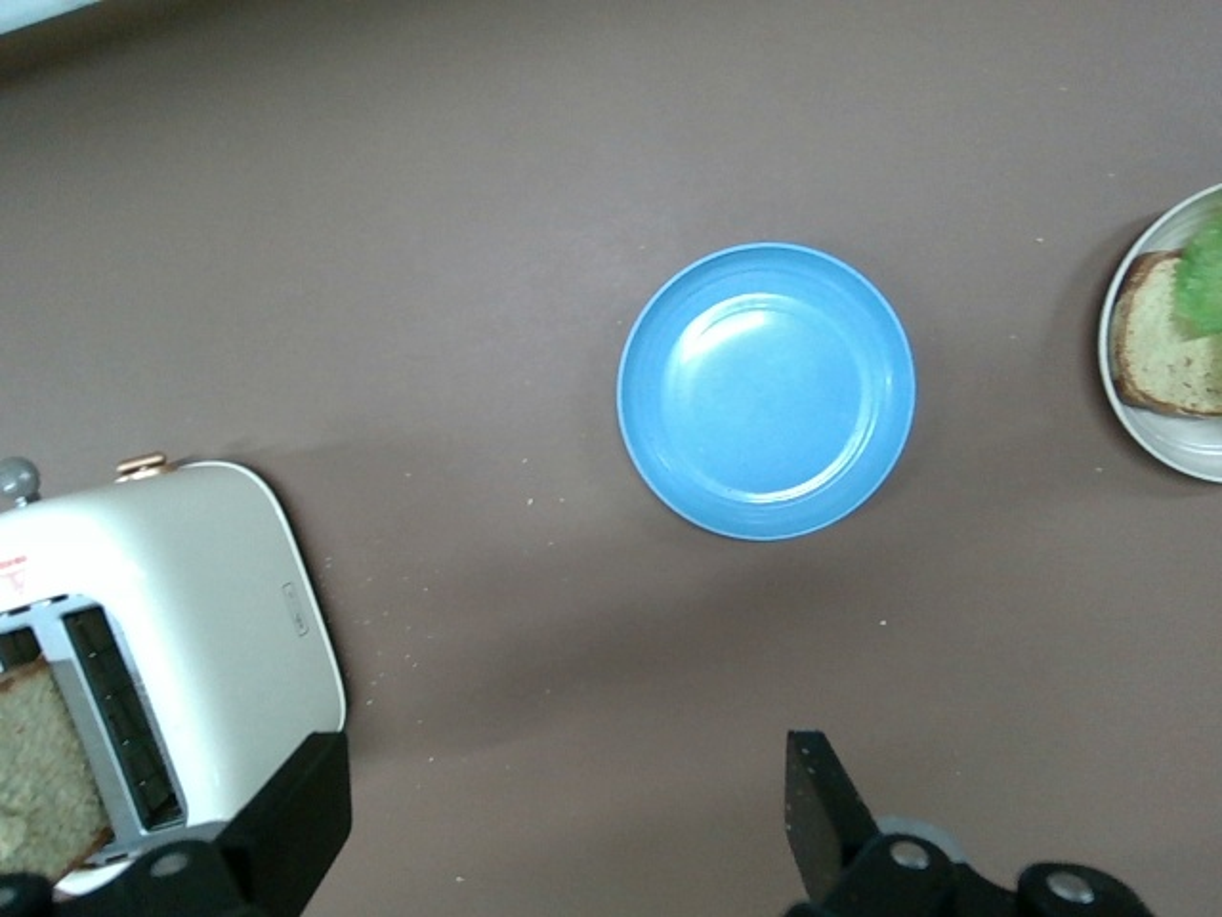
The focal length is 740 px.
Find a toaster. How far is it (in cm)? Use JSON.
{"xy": [159, 583], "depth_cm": 39.5}
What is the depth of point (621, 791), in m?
0.557
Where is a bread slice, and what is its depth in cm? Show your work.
Position in the image: (1165, 367)
Opposite edges: (1166, 253), (1166, 413)
Apparent size = 413 - 253 = 160 px
Real size ≈ 10.4 cm
Distance from the camera = focal length * real size / apparent size = 740 * 10.4 / 160 = 48.1 cm
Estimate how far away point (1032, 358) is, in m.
0.508
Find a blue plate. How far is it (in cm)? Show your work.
Position in the image: (770, 381)
Opposite edges: (766, 243), (766, 539)
Apparent size = 539 - 243 = 296 px
Real size ≈ 20.0 cm
Distance from the camera = focal length * real size / apparent size = 740 * 20.0 / 296 = 50.0 cm
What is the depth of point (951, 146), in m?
0.495
